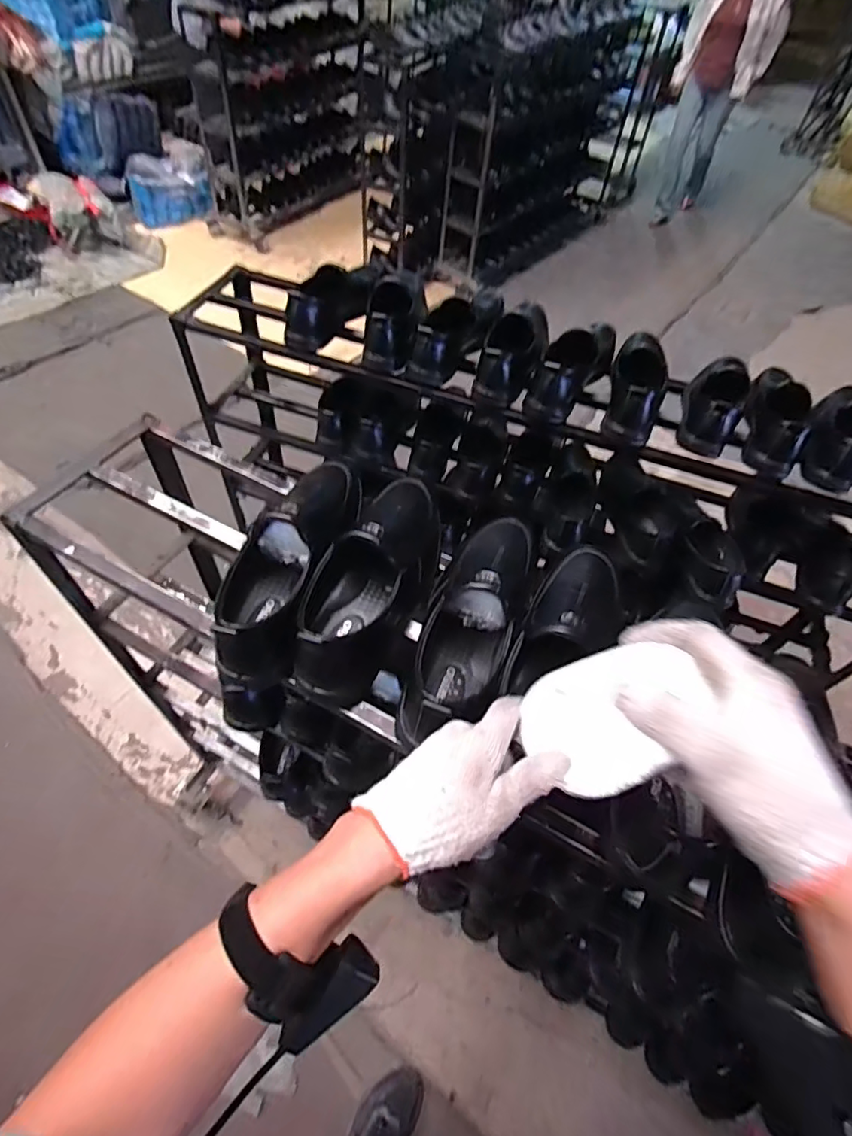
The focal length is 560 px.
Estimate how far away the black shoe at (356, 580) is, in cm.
59.8
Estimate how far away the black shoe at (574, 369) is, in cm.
100.3
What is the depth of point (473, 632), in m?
0.526
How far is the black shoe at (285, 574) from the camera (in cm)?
60.0
